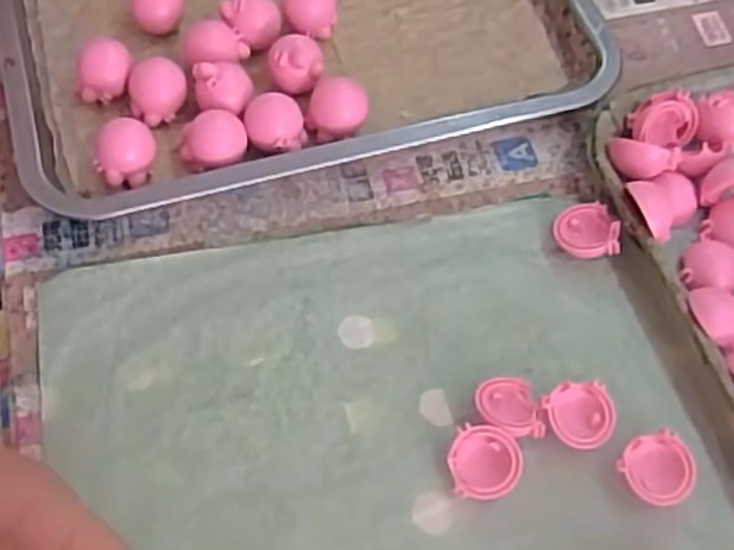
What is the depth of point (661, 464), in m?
0.342
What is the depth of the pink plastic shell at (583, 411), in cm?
36.0
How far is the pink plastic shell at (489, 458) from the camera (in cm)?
34.9
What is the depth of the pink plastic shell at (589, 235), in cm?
40.3
